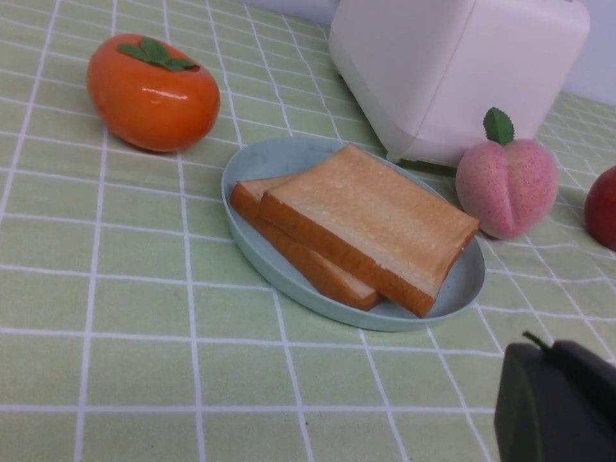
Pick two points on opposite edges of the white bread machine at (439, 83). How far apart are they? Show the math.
True span ≈ 20.5 cm
Edges: (346, 83), (563, 83)
Span in pixels = 563 − 346 = 217 px
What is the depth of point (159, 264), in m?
0.313
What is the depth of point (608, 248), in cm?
54.7
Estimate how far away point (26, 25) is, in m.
0.466
